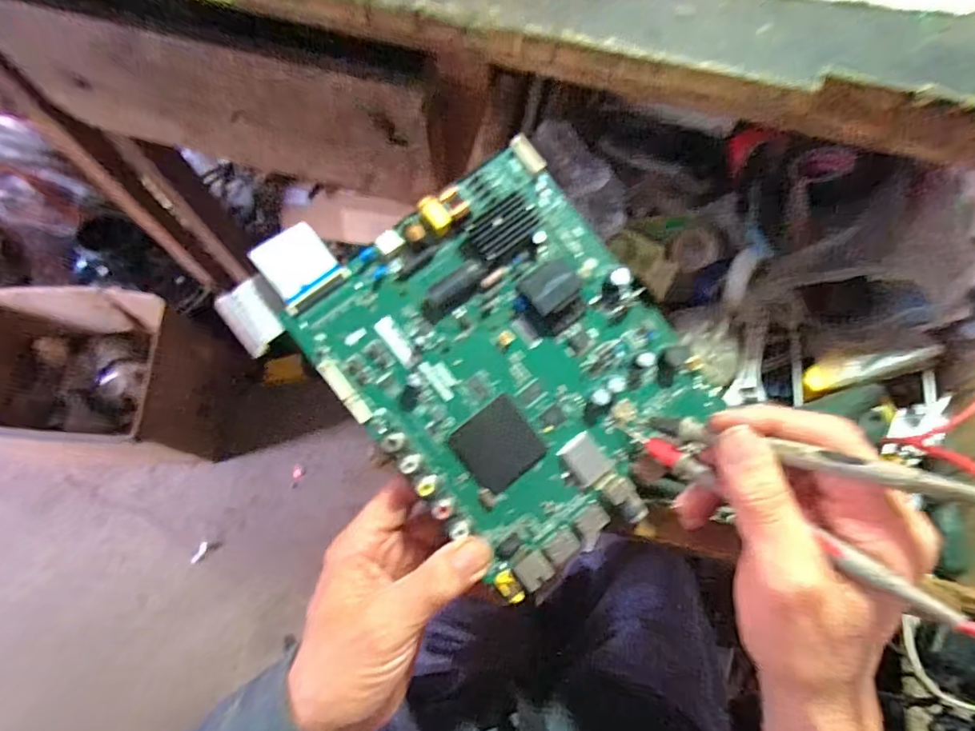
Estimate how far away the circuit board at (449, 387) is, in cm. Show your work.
Endpoints: (270, 238), (546, 592)
True size ≈ 24.7 cm
Size in the image = √((546 − 270)² + (592 − 238)²) = 449 px
Focal length ≈ 500 px
Depth = focal length × true size ÷ size in the image = 500 × 24.7 ÷ 449 = 27.5 cm
